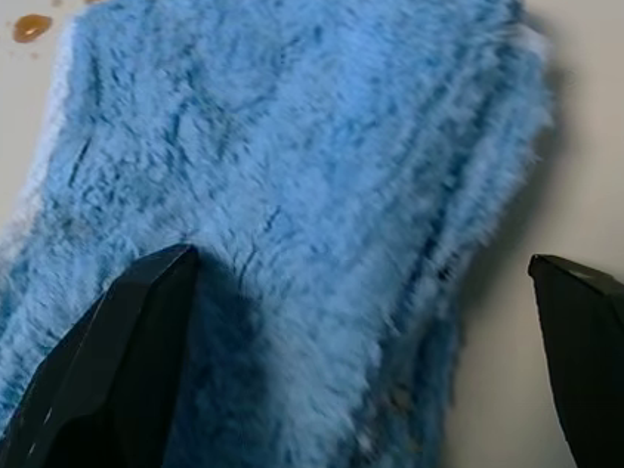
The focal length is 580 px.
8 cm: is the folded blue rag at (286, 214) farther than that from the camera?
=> yes
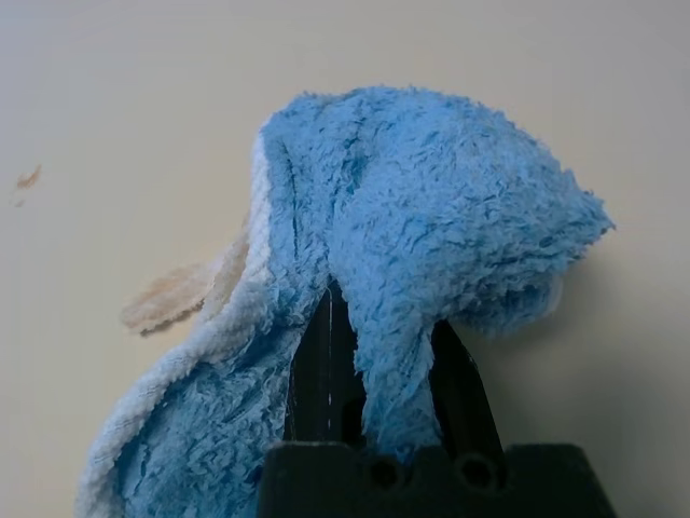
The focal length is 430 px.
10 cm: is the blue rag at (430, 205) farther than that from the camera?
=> no
